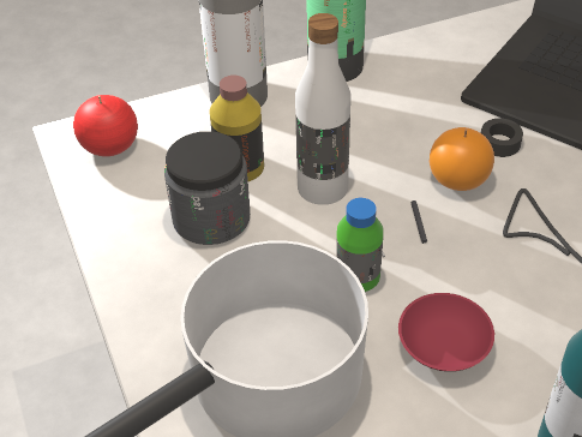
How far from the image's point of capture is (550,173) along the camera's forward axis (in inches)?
42.29

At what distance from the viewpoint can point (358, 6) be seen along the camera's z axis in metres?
1.129

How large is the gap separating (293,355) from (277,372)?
25mm

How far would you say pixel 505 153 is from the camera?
3.580ft

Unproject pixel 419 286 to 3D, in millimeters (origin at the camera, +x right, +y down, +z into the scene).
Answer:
(137, 72, 959)

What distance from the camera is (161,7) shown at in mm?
2659

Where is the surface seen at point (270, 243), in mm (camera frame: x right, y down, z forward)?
(-20, 24, 879)

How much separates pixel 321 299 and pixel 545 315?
0.235 metres

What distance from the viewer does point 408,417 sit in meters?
0.850

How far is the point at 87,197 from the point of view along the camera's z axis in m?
1.064

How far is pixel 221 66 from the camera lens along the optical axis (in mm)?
1112

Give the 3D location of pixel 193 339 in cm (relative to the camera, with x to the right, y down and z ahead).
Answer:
(-9.3, 11.5, 87.1)

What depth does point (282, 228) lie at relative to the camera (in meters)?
1.022

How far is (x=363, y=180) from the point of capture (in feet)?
3.520
